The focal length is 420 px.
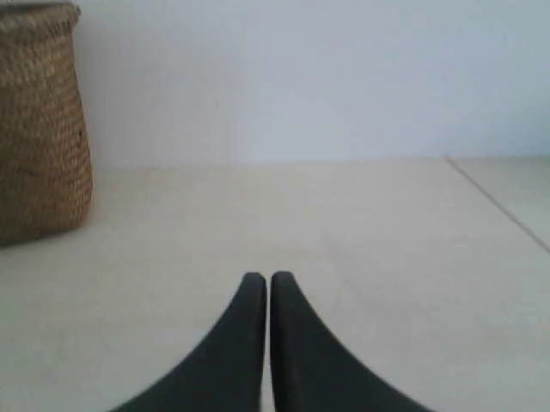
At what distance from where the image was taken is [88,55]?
0.571 m

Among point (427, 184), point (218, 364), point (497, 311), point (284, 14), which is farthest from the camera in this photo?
point (427, 184)

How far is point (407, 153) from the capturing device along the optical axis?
69.6 centimetres

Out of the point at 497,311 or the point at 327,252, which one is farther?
the point at 327,252

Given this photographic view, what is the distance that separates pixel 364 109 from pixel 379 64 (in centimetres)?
6.9

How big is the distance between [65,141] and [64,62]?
86mm

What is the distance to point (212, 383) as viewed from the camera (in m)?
0.066

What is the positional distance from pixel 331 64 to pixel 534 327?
15.89 inches

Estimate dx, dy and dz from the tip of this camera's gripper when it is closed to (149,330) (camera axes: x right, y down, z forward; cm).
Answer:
(-11.3, 9.9, 27.0)

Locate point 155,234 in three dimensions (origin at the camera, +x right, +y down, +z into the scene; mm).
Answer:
(-148, 59, 531)

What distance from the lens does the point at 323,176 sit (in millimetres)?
685

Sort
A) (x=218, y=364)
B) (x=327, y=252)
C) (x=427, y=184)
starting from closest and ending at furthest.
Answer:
(x=218, y=364)
(x=327, y=252)
(x=427, y=184)

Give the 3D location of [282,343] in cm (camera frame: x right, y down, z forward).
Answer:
(0.2, 3.1, 8.5)

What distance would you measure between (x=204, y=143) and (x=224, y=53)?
0.142 m

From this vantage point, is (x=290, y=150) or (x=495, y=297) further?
(x=290, y=150)

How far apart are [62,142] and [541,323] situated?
0.519 metres

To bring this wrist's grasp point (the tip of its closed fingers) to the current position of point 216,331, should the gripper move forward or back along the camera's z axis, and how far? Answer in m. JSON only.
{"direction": "back", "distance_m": 0.036}

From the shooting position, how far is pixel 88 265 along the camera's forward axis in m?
0.475

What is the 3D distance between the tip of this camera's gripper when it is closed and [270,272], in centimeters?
34.8

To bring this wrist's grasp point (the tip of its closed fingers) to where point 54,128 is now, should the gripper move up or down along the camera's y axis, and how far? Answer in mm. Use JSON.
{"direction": "up", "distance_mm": 96}

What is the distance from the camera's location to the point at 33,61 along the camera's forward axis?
41.1 centimetres

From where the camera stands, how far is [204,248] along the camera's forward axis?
50.5 cm

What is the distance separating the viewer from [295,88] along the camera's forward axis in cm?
62.0

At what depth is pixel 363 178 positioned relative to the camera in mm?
678

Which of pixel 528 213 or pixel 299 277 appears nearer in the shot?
pixel 299 277

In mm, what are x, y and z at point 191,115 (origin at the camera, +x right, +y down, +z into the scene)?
(-123, -107, 629)

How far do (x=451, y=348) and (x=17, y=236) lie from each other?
46.8 centimetres
